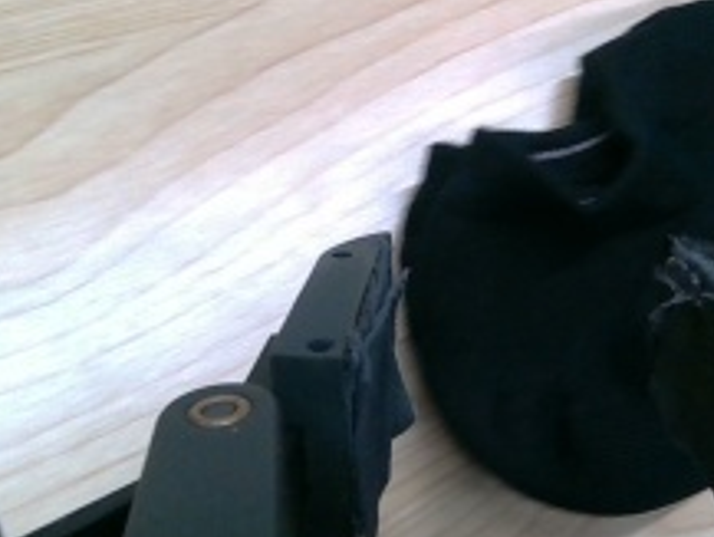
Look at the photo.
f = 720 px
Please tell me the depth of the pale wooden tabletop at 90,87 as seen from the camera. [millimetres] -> About 145 mm
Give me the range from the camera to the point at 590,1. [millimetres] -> About 164 mm
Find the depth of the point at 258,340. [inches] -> About 5.3 in
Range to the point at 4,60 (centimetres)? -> About 14.5 cm
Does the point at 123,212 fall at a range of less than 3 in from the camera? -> Nope
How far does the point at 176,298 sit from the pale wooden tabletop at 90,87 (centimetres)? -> About 4.5 cm
